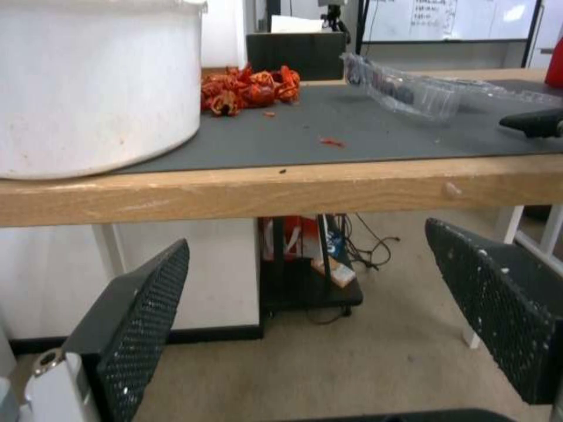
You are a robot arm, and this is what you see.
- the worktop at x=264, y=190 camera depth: 20.7 centimeters.
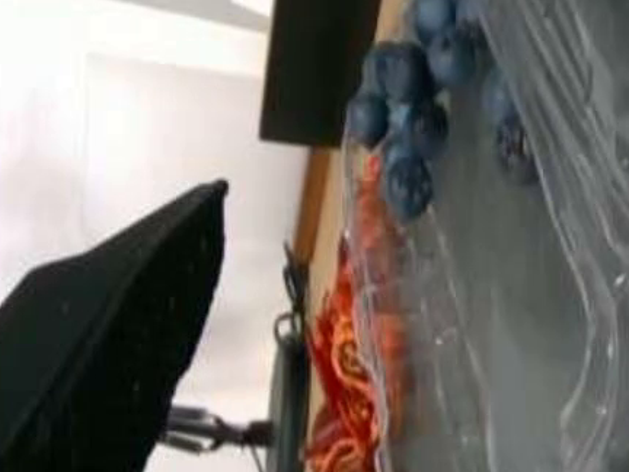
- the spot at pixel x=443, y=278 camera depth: 32.0 centimeters.
